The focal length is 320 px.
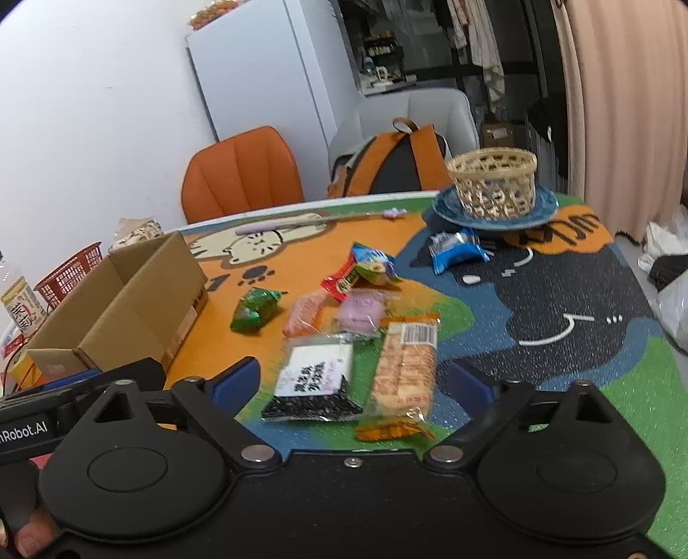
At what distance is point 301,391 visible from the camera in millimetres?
202

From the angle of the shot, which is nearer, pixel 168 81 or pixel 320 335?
pixel 320 335

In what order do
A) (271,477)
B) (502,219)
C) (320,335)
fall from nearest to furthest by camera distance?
1. (271,477)
2. (320,335)
3. (502,219)

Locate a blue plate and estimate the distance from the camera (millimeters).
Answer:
(546, 202), 332 millimeters

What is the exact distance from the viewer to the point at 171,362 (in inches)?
11.90

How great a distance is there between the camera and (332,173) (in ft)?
2.976

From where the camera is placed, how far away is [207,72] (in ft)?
3.309

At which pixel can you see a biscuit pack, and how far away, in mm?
(404, 370), 202 mm

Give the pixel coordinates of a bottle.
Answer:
(19, 301)

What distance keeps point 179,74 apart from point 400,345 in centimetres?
139.0

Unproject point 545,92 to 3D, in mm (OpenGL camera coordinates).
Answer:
(1782, 1763, -2167)

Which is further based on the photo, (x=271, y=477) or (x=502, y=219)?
(x=502, y=219)

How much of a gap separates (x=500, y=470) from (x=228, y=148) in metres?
1.316

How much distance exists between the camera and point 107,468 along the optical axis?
40mm

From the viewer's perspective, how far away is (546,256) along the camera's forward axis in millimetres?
298

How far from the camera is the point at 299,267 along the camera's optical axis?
401 millimetres

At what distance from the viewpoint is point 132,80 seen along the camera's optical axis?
0.779 metres

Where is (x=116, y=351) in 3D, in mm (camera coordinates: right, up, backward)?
(-204, -59, -219)

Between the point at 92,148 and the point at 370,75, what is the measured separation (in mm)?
1805

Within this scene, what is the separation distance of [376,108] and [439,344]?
851 mm

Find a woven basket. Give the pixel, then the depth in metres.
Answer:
[495, 183], 0.310 metres
